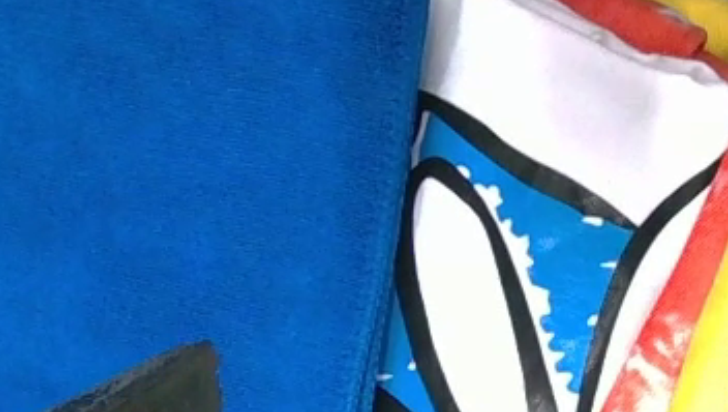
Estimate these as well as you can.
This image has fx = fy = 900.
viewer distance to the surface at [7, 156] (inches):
10.5
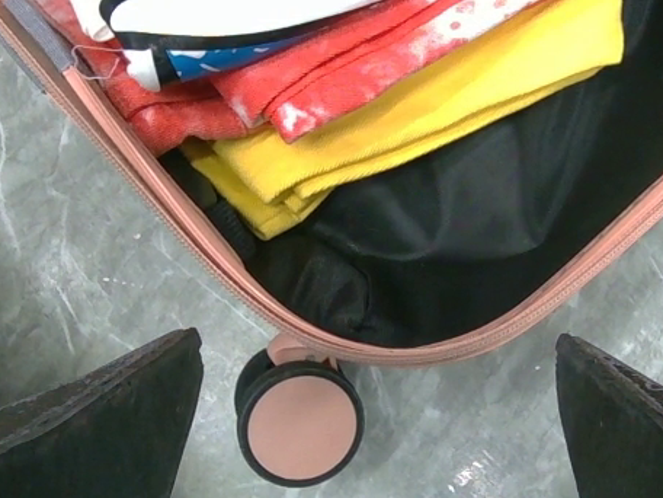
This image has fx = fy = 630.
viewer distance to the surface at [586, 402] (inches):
4.7
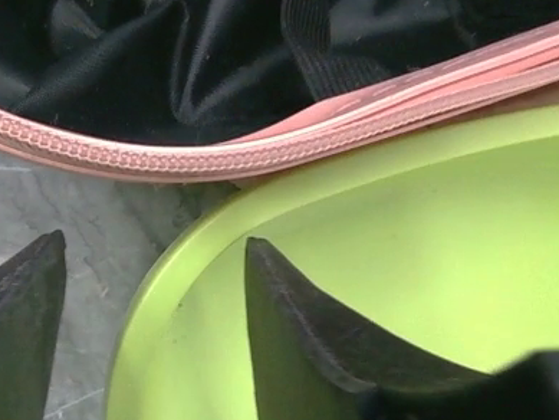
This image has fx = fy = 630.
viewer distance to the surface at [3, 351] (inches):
3.6
